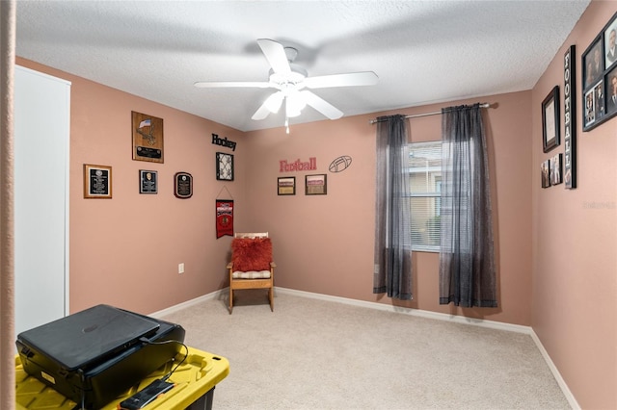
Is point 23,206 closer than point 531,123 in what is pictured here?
Yes

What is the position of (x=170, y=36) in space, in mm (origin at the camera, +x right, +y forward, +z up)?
(-957, 2094, 1170)

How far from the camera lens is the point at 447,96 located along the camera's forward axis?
3250 mm

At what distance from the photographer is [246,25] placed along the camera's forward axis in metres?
1.97

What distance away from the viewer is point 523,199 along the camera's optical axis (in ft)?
10.1

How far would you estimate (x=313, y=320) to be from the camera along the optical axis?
3.38 metres

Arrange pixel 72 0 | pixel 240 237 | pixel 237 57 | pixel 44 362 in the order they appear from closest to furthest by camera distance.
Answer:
1. pixel 44 362
2. pixel 72 0
3. pixel 237 57
4. pixel 240 237

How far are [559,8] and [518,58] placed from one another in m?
0.62

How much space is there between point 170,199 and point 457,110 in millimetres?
3399

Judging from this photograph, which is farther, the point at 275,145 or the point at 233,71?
the point at 275,145

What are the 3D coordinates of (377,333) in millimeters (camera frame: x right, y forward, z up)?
(692, 3041, -1293)

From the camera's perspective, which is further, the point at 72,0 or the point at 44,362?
the point at 72,0

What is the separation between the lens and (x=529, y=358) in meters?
2.55

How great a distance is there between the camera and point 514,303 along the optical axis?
10.2 ft

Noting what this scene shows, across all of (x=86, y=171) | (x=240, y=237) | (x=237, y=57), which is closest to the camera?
(x=237, y=57)

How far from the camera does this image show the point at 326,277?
13.4ft

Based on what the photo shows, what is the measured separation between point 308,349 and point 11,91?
2.75 metres

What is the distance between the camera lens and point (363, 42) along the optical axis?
2195mm

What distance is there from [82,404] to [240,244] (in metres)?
3.13

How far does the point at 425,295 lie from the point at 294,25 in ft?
10.0

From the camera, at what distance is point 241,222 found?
4672 mm

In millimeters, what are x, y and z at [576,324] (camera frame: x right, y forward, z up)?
(1719, 1938, -769)

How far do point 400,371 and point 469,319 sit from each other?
138 cm
